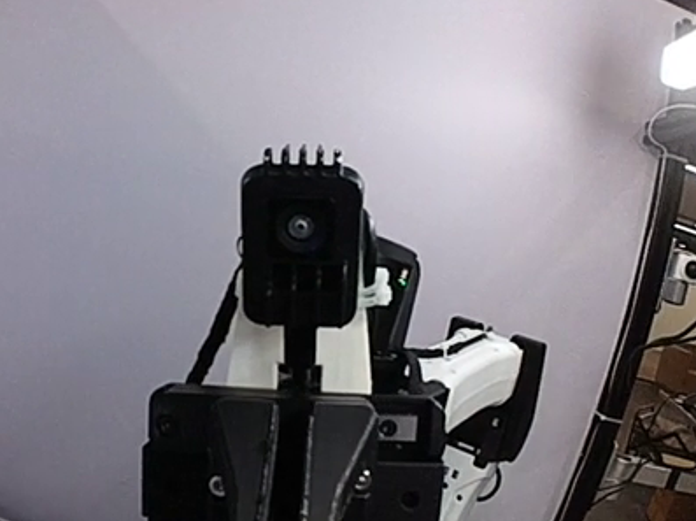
Q: Between the point at (640, 116) and the point at (232, 139), how far is it in mm?
A: The direct distance between the point at (232, 139) and the point at (640, 116) works out to 531 millimeters.
Q: What's the distance to the point at (640, 116) from the camera position in mm?
A: The z-distance from the camera to the point at (640, 116) is 719 millimeters.
Q: Find the distance between the point at (232, 139) and the camera. (Unit: mm)
A: The distance from the camera to the point at (232, 139) comes out to 730 millimeters.
Q: what is distance of the point at (130, 395) to the camera
(Unit: mm)
A: The estimated depth of the point at (130, 395) from the camera is 751 millimeters.
Q: Estimate the camera's range to the point at (651, 164). (Unit: mm)
A: The distance between the lens and the point at (651, 164) is 723 millimeters.
Q: Which has the lower depth value, the point at (465, 285) or the point at (276, 265)?
A: Comparing how far the point at (465, 285) and the point at (276, 265) are from the camera, the nearer is the point at (276, 265).
Q: If I drew a straight line from the point at (465, 285) to the point at (276, 265), how long would it be in mm?
A: The distance from the point at (465, 285) to the point at (276, 265) is 586 millimeters.
Q: What's the distance from my viewpoint to the point at (300, 192) in mm?
A: The camera sees the point at (300, 192) at a depth of 174 millimeters.
